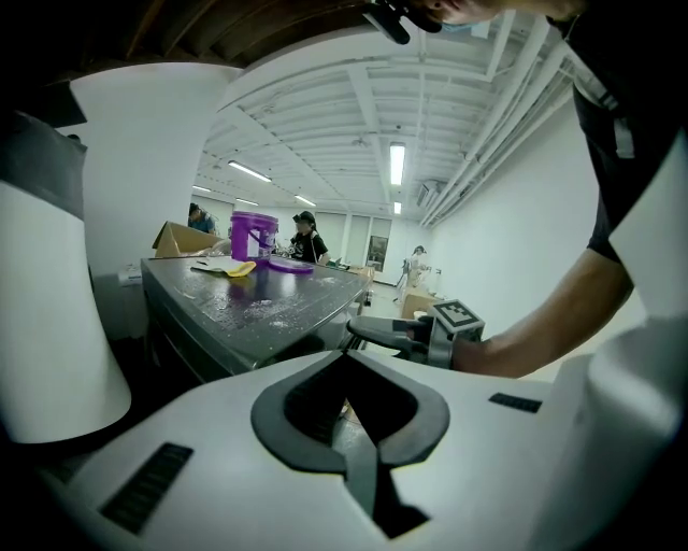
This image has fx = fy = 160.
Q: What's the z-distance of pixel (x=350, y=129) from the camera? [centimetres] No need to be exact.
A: 182 centimetres, roughly.
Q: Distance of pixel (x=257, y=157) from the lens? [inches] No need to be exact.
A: That's 110 inches.
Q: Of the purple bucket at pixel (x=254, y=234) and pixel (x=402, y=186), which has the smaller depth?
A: It's the purple bucket at pixel (x=254, y=234).
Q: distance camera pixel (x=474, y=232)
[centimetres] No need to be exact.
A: Estimated at 212 centimetres.
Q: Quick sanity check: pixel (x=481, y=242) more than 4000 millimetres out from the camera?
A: no
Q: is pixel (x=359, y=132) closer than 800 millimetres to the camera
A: no
